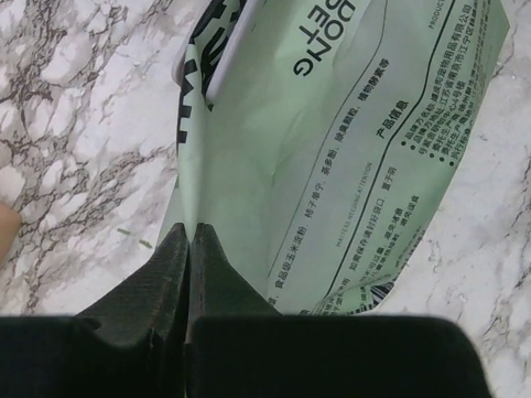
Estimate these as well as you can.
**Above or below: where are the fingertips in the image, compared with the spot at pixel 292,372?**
Above

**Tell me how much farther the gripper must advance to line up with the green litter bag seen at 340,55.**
6.5 centimetres

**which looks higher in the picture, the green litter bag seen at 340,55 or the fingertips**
The green litter bag seen at 340,55

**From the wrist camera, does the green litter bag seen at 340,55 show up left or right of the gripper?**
Right

